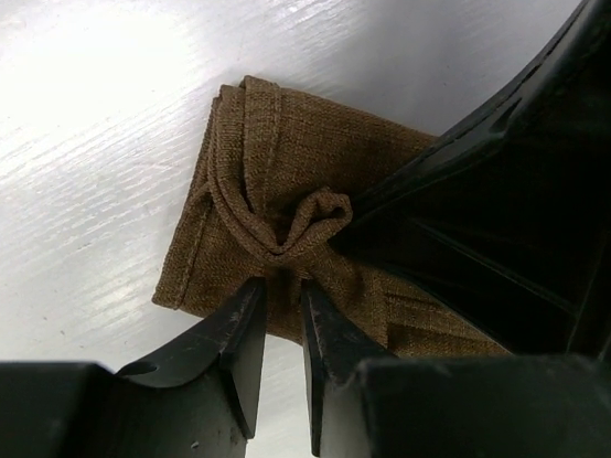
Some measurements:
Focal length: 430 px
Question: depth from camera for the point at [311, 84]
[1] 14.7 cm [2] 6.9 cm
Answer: [1]

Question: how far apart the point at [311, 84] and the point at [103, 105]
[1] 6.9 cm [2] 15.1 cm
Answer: [1]

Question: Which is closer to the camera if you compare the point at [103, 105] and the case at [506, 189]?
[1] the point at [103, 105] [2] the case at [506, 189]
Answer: [2]

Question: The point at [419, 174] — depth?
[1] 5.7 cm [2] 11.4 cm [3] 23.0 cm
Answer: [2]

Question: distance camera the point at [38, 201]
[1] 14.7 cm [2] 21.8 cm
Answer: [1]

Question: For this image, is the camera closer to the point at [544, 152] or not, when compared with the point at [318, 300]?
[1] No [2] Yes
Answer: [2]

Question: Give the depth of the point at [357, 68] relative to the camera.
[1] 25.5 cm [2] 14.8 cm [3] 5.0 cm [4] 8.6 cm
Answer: [2]

